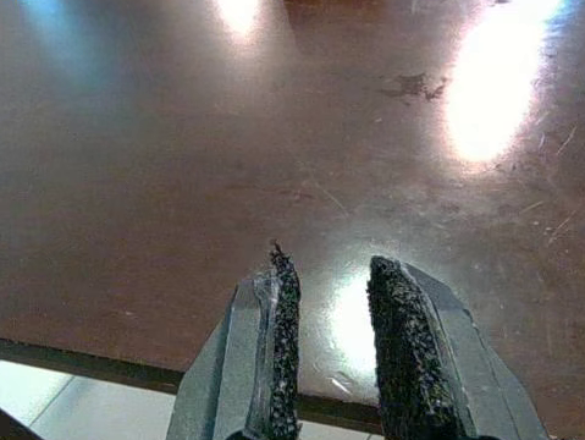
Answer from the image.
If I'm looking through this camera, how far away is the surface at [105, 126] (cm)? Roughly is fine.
Approx. 32 cm
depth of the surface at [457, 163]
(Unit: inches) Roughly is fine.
Approx. 10 in
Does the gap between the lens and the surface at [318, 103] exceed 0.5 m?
No
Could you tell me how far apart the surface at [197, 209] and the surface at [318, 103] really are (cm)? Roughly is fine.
Approx. 11 cm
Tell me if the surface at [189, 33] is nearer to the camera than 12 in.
No
